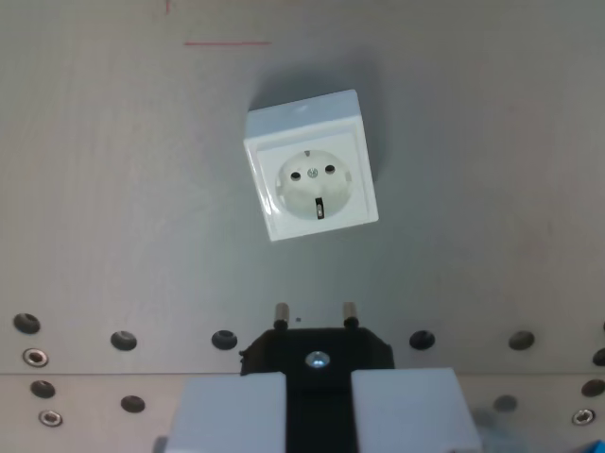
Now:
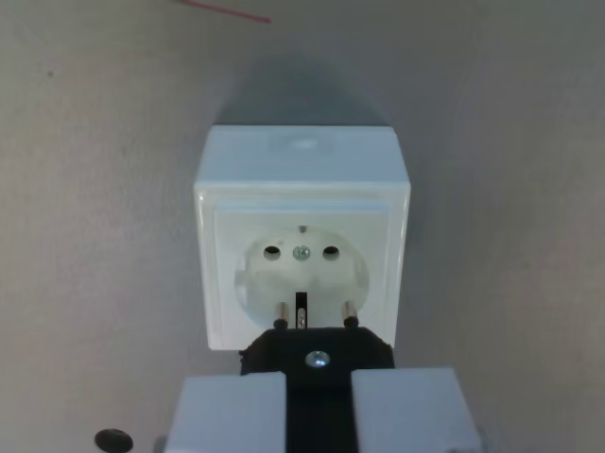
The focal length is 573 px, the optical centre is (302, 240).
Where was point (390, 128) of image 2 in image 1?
[353, 90]
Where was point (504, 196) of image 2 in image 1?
[436, 118]
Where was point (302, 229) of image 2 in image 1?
[307, 153]
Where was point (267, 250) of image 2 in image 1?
[292, 175]
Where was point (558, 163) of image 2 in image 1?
[463, 89]
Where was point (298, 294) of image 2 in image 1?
[316, 200]
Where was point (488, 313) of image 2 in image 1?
[449, 199]
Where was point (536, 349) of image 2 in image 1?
[489, 219]
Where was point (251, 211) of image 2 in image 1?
[277, 148]
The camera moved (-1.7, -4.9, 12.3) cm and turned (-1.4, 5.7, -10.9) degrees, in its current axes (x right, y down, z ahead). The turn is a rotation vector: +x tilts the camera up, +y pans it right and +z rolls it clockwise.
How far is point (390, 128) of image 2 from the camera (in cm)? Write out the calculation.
In image 1: (353, 90)
Lens distortion: small
With the camera's turn undone = (353, 90) rotated by (1.4, -5.7, 10.9) degrees = (325, 83)
Shift in x = 325 - 390 = -65 px
Pixels from centre = 325 - 302 = 23 px
Depth = (focal length * move right - pixels from centre * move ahead) / shift = (573 * (-1.7) - 23 * 12.3) / (-65) = (-974.1 - 282.9) / (-65) = -1257 / (-65) = 19.3 cm
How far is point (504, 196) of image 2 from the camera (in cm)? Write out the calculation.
In image 1: (436, 118)
Lens distortion: small
With the camera's turn undone = (436, 118) rotated by (1.4, -5.7, 10.9) degrees = (399, 128)
Shift in x = 399 - 504 = -105 px
Pixels from centre = 399 - 302 = 97 px
Depth = (focal length * move right - pixels from centre * move ahead) / shift = (573 * (-1.7) - 97 * 12.3) / (-105) = (-974.1 - 1193.1) / (-105) = -2167.2 / (-105) = 20.6 cm
